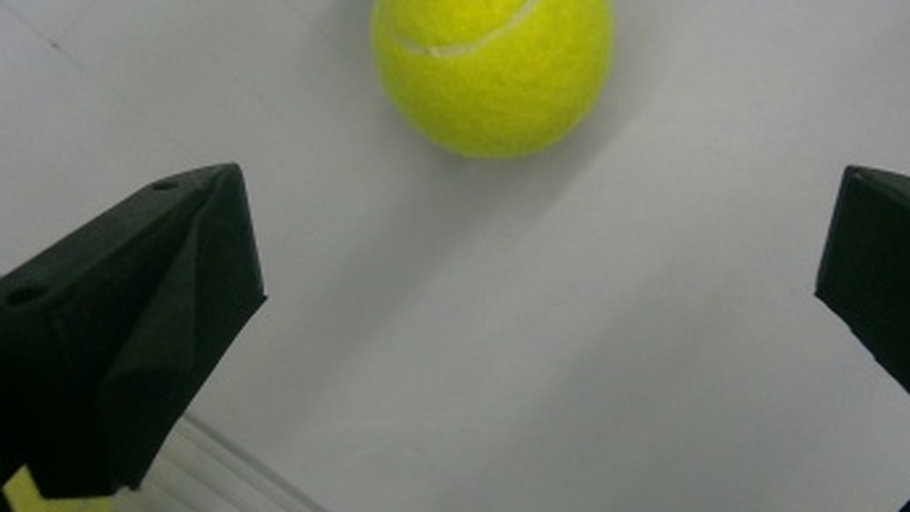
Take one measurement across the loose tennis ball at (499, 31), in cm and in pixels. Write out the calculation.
Real size ≈ 6.2 cm
Endpoints: (370, 31), (613, 31)
Size in the image = 613 - 370 = 243 px
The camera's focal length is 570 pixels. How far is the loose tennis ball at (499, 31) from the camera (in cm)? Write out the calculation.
Distance = focal length * real size / size in the image = 570 * 6.2 / 243 = 14.5 cm
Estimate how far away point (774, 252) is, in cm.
21.2
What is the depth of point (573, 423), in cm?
21.5
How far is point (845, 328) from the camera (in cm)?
21.9
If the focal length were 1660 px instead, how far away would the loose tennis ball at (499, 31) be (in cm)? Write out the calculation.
Distance = focal length * real size / size in the image = 1660 * 6.2 / 243 = 42.4 cm
